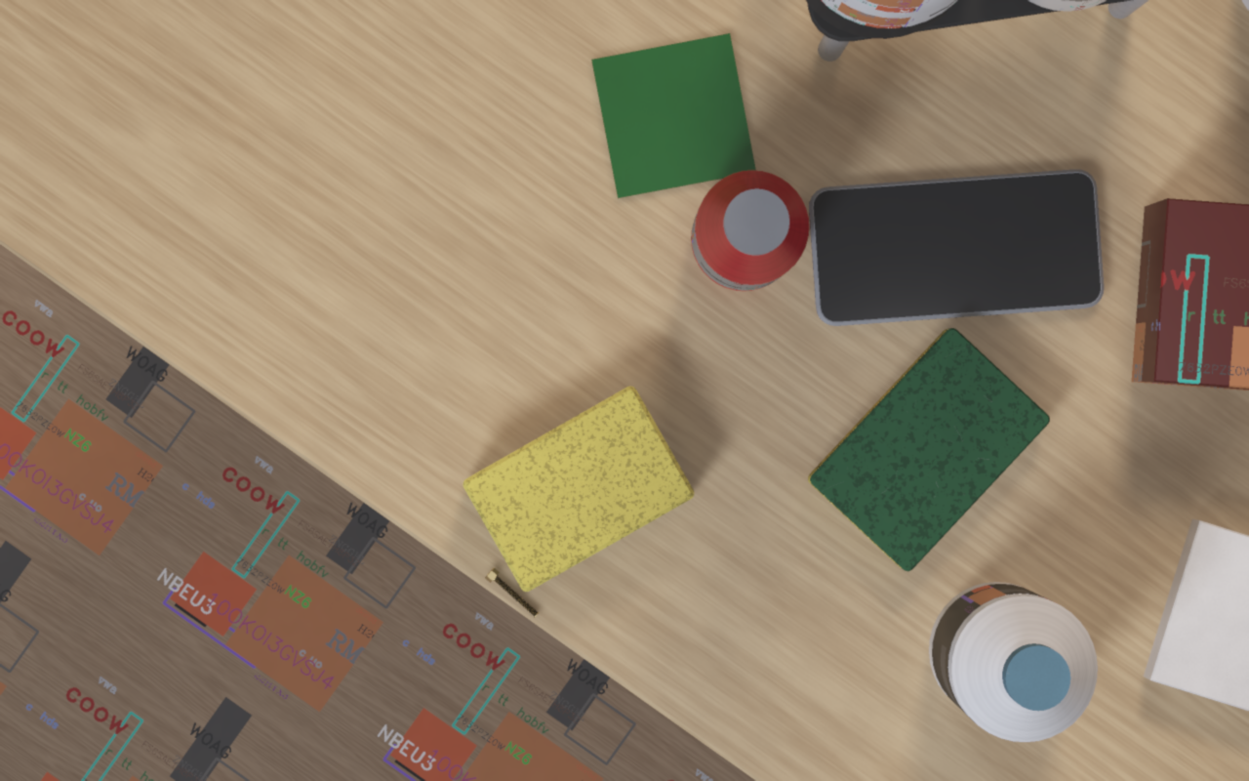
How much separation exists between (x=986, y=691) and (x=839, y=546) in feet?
0.486

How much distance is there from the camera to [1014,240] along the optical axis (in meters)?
1.484

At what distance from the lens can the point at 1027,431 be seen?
1.468 m

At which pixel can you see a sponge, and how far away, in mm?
(929,449), 1468 mm

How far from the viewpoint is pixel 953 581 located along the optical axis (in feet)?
4.897

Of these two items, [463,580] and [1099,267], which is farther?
[463,580]

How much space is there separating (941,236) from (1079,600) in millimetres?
199

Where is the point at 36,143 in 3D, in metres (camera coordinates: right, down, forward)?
(-0.301, -0.127, 1.493)

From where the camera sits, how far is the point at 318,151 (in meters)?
1.493

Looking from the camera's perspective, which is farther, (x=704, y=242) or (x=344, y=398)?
(x=344, y=398)

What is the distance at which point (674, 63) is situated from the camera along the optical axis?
149.0cm

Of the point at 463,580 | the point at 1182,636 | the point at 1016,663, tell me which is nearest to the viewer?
the point at 1016,663

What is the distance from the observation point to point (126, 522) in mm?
2219

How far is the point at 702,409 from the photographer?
4.897 feet

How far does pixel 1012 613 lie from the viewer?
138.0cm

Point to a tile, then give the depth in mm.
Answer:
(673,115), 1490 mm

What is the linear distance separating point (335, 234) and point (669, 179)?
174 millimetres

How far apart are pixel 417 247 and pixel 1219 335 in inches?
15.95

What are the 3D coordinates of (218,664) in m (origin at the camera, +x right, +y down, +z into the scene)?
(-0.309, 0.208, 2.219)
